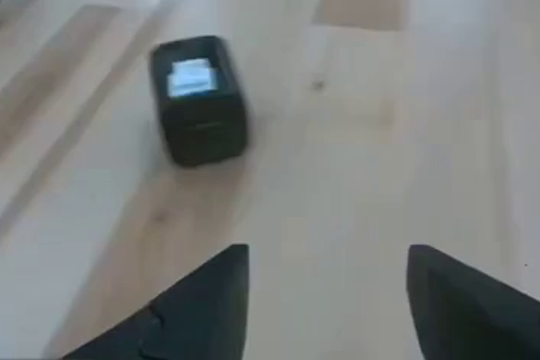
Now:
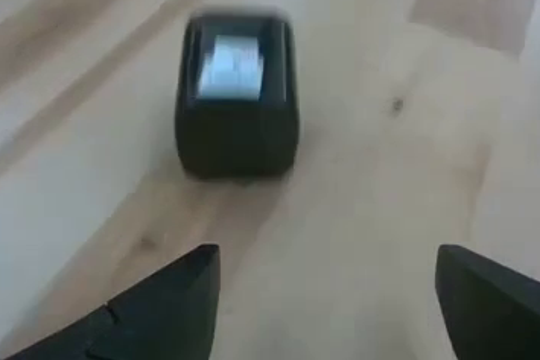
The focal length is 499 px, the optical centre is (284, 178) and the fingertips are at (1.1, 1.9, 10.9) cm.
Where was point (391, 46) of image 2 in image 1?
[304, 44]
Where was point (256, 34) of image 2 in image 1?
[203, 55]
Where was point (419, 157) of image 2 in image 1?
[342, 118]
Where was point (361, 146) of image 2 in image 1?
[298, 120]
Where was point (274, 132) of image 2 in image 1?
[232, 116]
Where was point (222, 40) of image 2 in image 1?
[178, 63]
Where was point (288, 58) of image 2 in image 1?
[229, 65]
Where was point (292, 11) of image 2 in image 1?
[224, 35]
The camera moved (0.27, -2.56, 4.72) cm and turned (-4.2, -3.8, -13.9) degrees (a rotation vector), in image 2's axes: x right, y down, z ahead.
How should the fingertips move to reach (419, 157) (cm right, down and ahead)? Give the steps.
Same point in image 1: (342, 118)
Lens distortion: small
Corrected for the turn = (342, 118) rotated by (4.2, 3.8, 13.9) degrees = (394, 100)
Parallax in y = 100 - 157 = -57 px
Pixels from centre = 100 - 178 = -78 px
Depth = (focal length * move down - pixels from centre * move ahead) / parallax = (499 * (-2.56) - (-78) * 4.72) / (-57) = (-1277.44 - (-368.16)) / (-57) = -909.28 / (-57) = 16.0 cm
Right of the camera = (x - centre x) * depth / focal length = (419 - 284) * 16.0 / 499 = 4.3 cm
Down from the camera = (y - centre y) * depth / focal length = (157 - 178) * 16.0 / 499 = -0.7 cm
From the fingertips = (right, down, depth) - fingertips = (4.3, -0.7, 16.0) - (1.1, 1.9, 10.9) = (3.2, -2.6, 5.1) cm
Would closing now pinch that exact spot? no
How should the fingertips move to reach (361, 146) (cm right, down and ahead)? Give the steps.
Same point in image 1: (298, 120)
Lens distortion: small
Corrected for the turn = (298, 120) rotated by (4.2, 3.8, 13.9) degrees = (349, 92)
Parallax in y = 92 - 146 = -54 px
Pixels from centre = 92 - 178 = -86 px
Depth = (focal length * move down - pixels from centre * move ahead) / parallax = (499 * (-2.56) - (-86) * 4.72) / (-54) = (-1277.44 - (-405.92)) / (-54) = -871.52 / (-54) = 16.1 cm
Right of the camera = (x - centre x) * depth / focal length = (361 - 284) * 16.1 / 499 = 2.5 cm
Down from the camera = (y - centre y) * depth / focal length = (146 - 178) * 16.1 / 499 = -1.0 cm
From the fingertips = (right, down, depth) - fingertips = (2.5, -1.0, 16.1) - (1.1, 1.9, 10.9) = (1.4, -2.9, 5.2) cm
Would closing now pinch that exact spot? no
